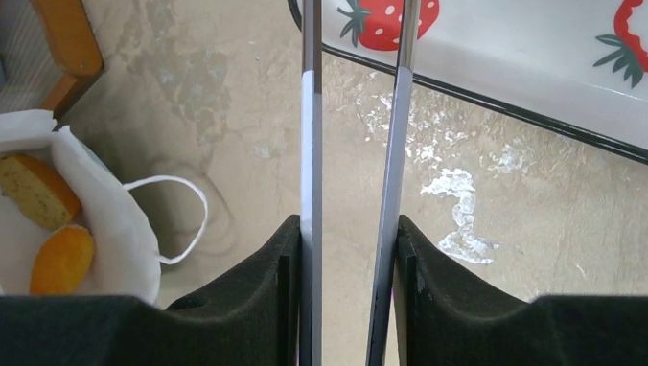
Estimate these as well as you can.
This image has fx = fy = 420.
[request] what is distance of the white strawberry-patterned tray at (533, 30) to the camera
[reply] Estimated at 18.9 cm.
[request] Is pixel (407, 285) nearer the camera than pixel (107, 213) is?
[reply] Yes.
[request] Work out how far pixel (422, 269) is from the camera's viewpoint.
[reply] 9.4 cm or so.
[request] Which is at less depth: pixel (559, 129) or pixel (105, 274)?
[reply] Looks like pixel (559, 129).
[request] Could you tell me how far apart pixel (351, 80) and the white strawberry-patterned tray at (533, 30) really are?
[reply] approx 11.2 cm
[request] how far apart pixel (407, 285) and pixel (559, 129)
[reply] I'd say 12.1 cm.
[request] Report the depth value at pixel (351, 80).
[reply] Somewhere near 26.4 cm.
